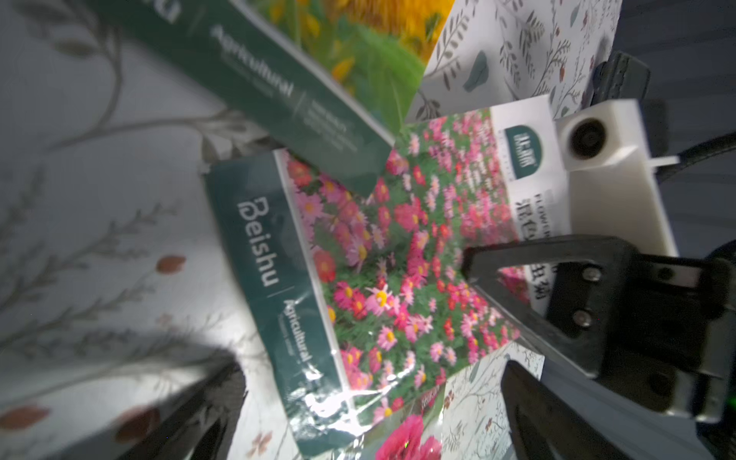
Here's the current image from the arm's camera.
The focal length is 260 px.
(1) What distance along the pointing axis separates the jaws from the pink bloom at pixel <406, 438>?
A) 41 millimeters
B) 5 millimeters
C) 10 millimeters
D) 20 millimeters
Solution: A) 41 millimeters
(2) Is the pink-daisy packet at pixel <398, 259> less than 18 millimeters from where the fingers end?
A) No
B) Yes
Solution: A) No
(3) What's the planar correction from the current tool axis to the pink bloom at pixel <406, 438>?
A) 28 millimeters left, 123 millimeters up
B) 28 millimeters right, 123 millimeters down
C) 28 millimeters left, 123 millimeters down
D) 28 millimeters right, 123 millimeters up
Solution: B) 28 millimeters right, 123 millimeters down
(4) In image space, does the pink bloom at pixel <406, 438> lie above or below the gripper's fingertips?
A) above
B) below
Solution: B) below
